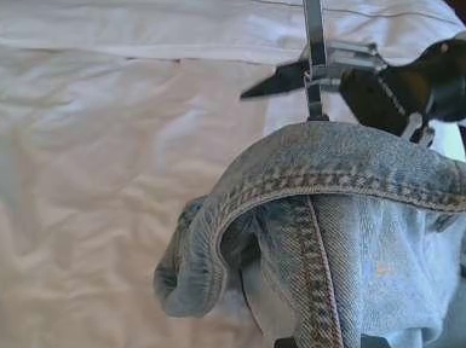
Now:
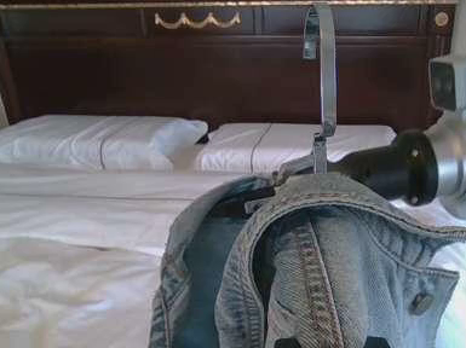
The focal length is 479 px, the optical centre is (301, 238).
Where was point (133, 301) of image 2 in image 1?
[106, 100]
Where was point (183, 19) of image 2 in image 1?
out of view
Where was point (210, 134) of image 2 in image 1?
out of view
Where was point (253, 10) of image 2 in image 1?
out of view
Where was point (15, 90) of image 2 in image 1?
out of view
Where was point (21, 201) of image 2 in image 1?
out of view
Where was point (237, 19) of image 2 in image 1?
out of view
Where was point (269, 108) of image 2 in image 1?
out of view
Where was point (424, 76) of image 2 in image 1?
out of view
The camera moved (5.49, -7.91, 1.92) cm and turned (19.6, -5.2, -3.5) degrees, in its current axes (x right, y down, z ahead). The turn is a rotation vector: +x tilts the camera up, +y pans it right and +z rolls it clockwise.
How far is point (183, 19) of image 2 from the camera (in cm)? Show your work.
Same point in image 1: out of view, so can't triangulate
Depth by eye ~ 184.3 cm
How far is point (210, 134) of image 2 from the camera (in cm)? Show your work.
Same point in image 1: out of view, so can't triangulate
Depth by eye ~ 199.1 cm
